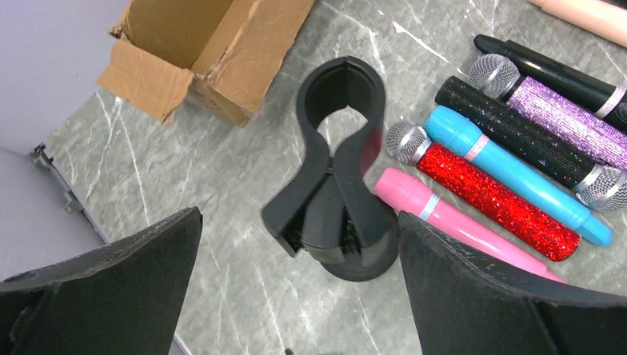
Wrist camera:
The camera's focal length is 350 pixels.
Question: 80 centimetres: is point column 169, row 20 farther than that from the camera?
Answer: No.

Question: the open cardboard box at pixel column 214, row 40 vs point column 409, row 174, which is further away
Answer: The open cardboard box at pixel column 214, row 40.

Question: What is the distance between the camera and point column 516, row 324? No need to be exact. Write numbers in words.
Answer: Six centimetres.

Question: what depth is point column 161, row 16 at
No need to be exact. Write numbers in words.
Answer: Forty-four centimetres.

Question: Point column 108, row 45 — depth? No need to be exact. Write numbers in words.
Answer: Fifty-two centimetres.

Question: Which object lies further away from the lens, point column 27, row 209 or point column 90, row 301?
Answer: Point column 27, row 209.

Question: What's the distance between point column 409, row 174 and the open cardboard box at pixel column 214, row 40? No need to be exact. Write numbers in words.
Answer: Thirty-six centimetres.

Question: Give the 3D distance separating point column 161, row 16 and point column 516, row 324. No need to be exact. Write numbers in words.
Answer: Fifty centimetres.

